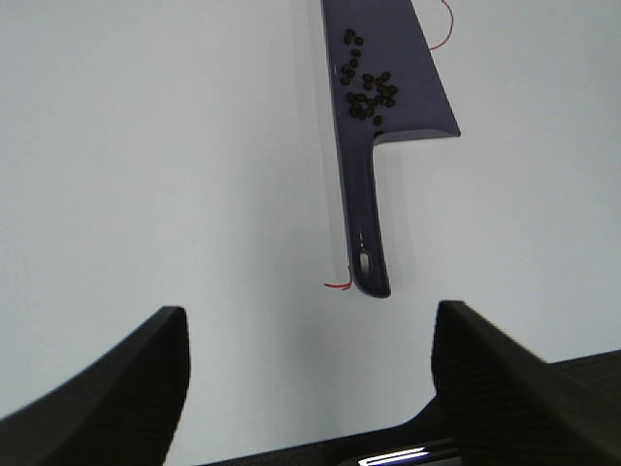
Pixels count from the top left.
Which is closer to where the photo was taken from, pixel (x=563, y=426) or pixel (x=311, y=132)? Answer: pixel (x=563, y=426)
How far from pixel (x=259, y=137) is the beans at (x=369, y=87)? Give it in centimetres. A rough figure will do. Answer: 11
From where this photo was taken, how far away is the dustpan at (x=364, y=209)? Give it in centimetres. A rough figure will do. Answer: 42
